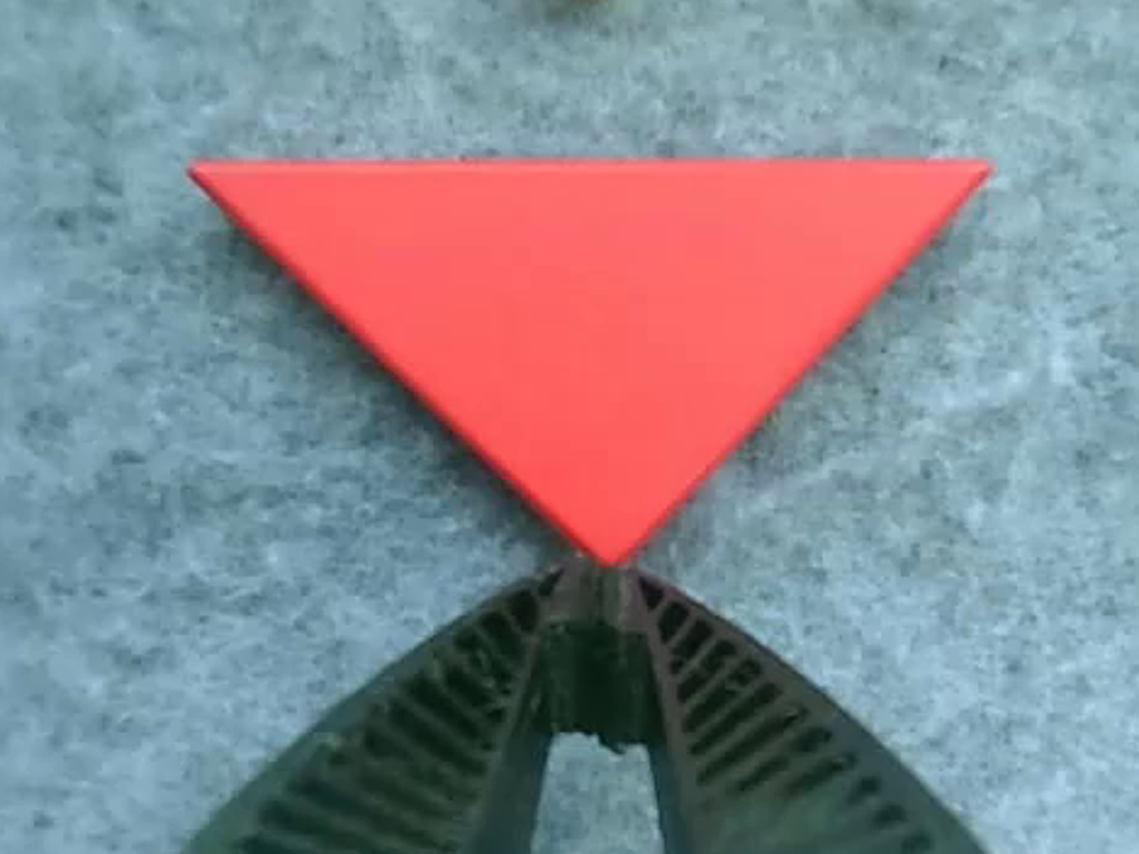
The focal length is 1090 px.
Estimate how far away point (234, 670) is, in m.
0.127
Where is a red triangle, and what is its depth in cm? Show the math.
Location: (602, 319)
Endpoints: (590, 161), (590, 551)
Size in the image = 551 - 161 = 390 px
True size ≈ 4.2 cm
Distance from the camera = focal length × true size / size in the image = 1090 × 4.2 / 390 = 11.7 cm
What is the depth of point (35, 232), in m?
0.131
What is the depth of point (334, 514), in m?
0.130
